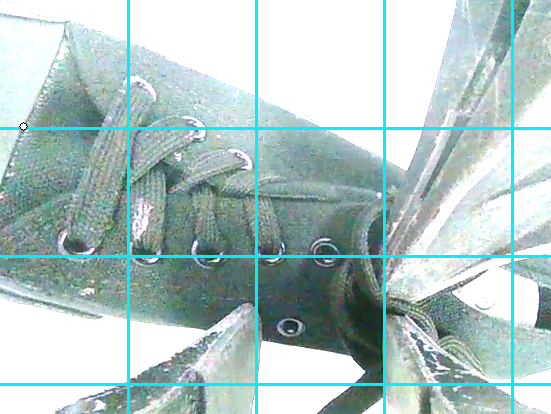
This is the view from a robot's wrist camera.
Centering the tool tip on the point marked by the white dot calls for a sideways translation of 71 mm left.
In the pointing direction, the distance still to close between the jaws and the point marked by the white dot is 19 mm.
